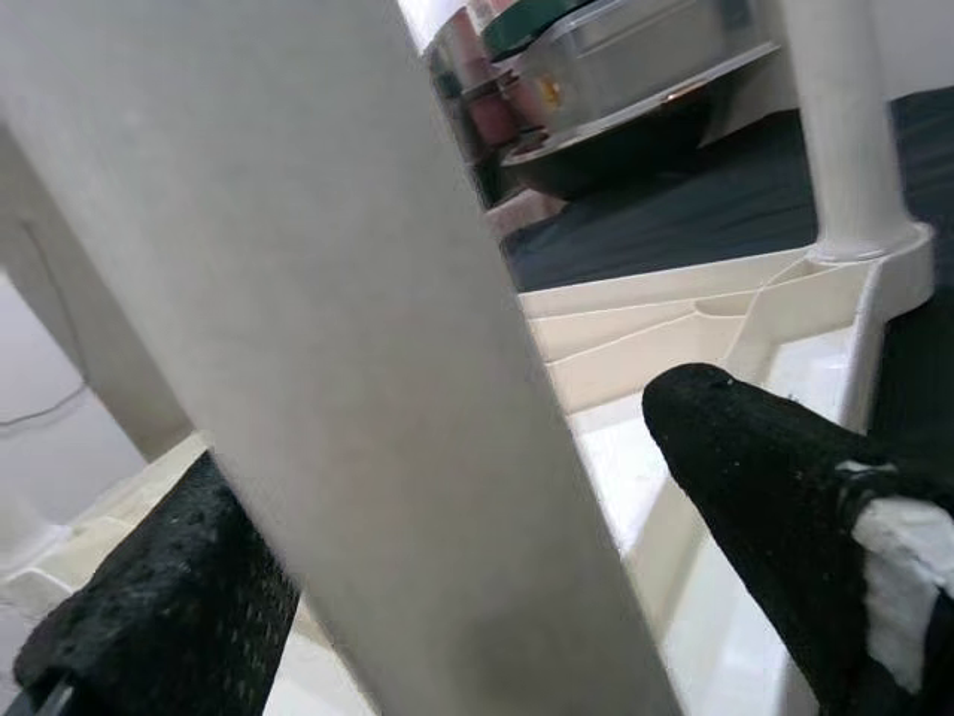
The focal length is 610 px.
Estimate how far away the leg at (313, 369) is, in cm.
6.4
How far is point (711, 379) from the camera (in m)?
0.10
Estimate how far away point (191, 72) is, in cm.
5.4
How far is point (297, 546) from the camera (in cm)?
6.5
